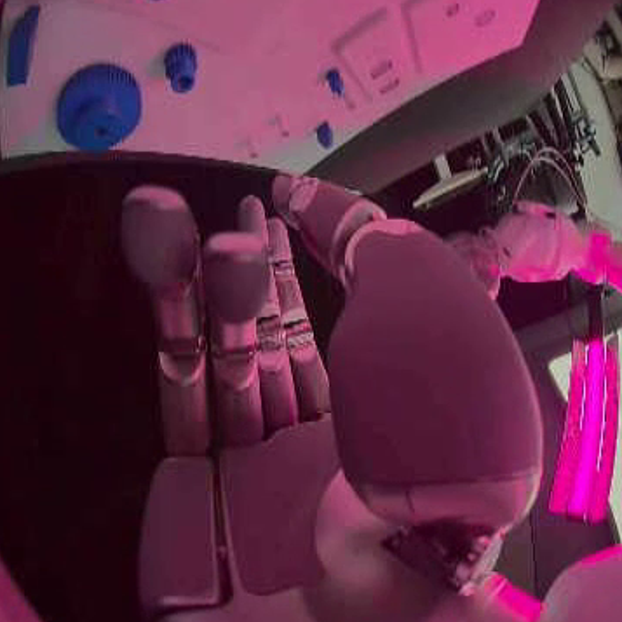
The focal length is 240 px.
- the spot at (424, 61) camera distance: 172 millimetres
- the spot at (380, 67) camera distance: 167 millimetres
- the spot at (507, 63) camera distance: 176 millimetres
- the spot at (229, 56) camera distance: 116 millimetres
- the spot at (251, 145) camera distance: 236 millimetres
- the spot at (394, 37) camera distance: 134 millimetres
